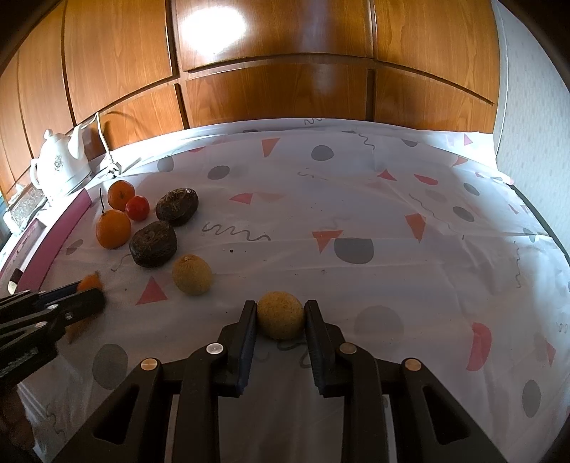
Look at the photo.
> between the round yellow fruit located at 280,314 and the patterned white cloth located at 356,199 which is further from camera
the patterned white cloth
> Judging by depth only, is the spot at 257,130 nearer to the viewer than the spot at 387,282? Reply YES or NO.
NO
> How far off is the spot at 355,226 from whoever took this picture? Round it.
7 inches
